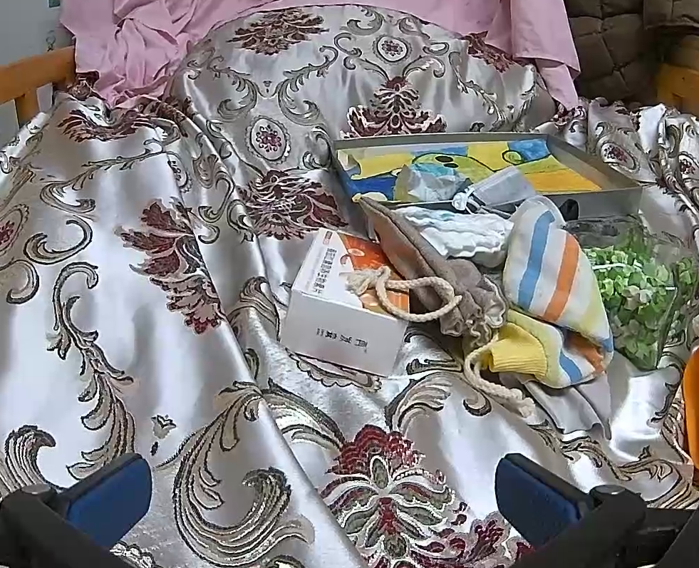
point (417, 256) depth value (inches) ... 15
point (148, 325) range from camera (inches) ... 12
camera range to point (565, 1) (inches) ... 36
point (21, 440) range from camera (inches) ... 9
